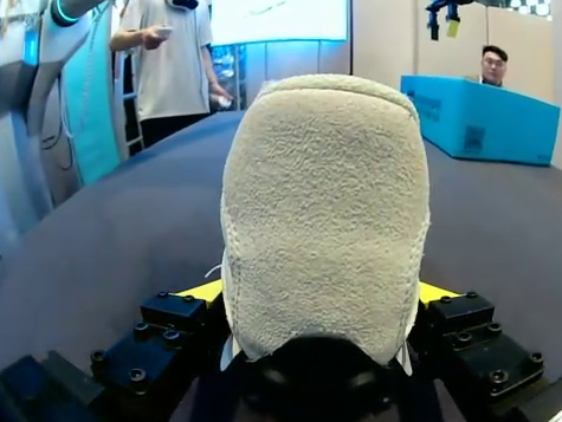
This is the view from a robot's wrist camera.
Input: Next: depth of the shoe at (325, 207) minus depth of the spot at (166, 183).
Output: -0.257 meters
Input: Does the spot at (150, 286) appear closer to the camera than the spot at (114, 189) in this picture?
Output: Yes
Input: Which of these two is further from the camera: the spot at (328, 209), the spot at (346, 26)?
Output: The spot at (346, 26)
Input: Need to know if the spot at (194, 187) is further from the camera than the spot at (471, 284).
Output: Yes
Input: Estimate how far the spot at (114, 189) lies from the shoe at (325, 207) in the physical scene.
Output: 0.377 meters
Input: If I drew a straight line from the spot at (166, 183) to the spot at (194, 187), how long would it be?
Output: 0.055 meters
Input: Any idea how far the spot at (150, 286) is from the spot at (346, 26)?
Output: 1.946 meters
